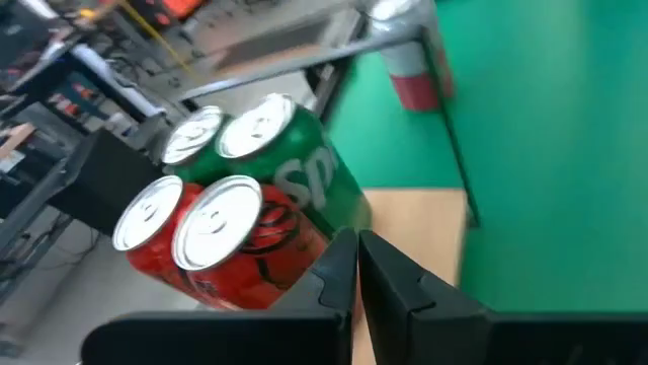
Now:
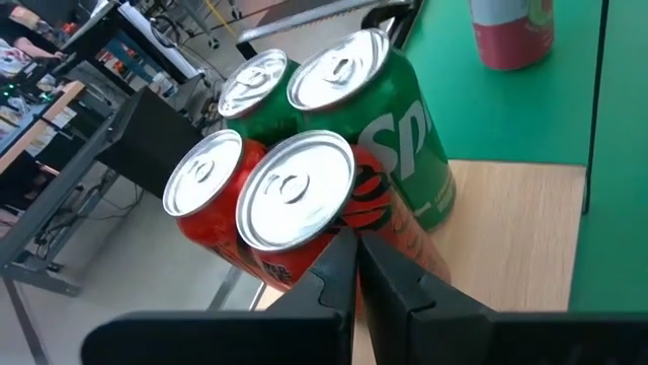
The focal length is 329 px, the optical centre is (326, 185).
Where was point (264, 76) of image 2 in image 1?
[202, 129]
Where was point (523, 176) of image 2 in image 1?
[424, 200]
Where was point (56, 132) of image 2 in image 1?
[1, 177]
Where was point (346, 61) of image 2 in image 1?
[263, 119]
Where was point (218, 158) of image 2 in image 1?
[161, 200]
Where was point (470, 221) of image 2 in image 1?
hidden
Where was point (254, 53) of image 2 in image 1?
[197, 107]
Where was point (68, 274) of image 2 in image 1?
[11, 332]
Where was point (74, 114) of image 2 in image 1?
[22, 157]
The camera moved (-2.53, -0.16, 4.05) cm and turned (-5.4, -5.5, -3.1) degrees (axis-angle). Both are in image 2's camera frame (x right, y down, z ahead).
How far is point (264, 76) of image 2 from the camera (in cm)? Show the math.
Match in image 1: (202, 129)
Lens distortion: small
Without the rotation = (202, 129) rotated by (5.4, 5.5, 3.1) degrees = (239, 93)
Disparity in x = 239 - 264 = -25 px
Pixels from centre = 239 - 326 = -87 px
Depth = (focal length * move right - pixels from centre * move ahead) / disparity = (329 * (-2.53) - (-87) * 4.05) / (-25) = (-832.37 - (-352.35)) / (-25) = -480.02 / (-25) = 19.2 cm
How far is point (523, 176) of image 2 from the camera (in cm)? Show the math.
Match in image 1: (424, 200)
Lens distortion: small
Without the rotation = (424, 200) rotated by (5.4, 5.5, 3.1) degrees = (459, 175)
Disparity in x = 459 - 523 = -64 px
Pixels from centre = 459 - 326 = 133 px
Depth = (focal length * move right - pixels from centre * move ahead) / disparity = (329 * (-2.53) - 133 * 4.05) / (-64) = (-832.37 - 538.65) / (-64) = -1371.02 / (-64) = 21.4 cm
